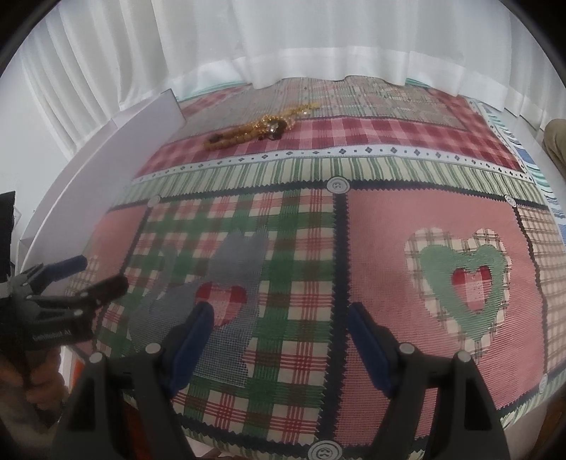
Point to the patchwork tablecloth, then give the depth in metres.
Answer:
(389, 248), 0.164 metres

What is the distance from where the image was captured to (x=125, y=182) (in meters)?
0.320

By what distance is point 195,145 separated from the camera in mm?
327

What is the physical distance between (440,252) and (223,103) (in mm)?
515

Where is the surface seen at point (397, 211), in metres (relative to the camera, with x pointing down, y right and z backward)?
(-0.031, 0.110, -0.181)

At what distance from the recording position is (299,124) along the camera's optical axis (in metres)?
0.296

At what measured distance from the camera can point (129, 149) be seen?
306mm

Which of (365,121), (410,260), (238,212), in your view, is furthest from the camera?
(365,121)

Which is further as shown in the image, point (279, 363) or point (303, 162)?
point (303, 162)

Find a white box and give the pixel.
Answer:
(92, 170)

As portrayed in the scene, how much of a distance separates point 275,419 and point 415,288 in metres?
0.141

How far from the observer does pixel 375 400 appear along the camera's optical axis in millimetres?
108

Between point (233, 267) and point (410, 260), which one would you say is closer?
point (410, 260)

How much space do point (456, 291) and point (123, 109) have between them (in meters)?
0.969

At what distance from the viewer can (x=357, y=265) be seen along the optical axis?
16.3cm

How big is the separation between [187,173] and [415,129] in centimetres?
34.9

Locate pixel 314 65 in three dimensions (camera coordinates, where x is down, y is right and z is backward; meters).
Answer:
(-0.423, 0.083, -0.380)

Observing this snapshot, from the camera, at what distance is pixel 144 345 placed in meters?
0.155

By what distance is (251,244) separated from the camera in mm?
195
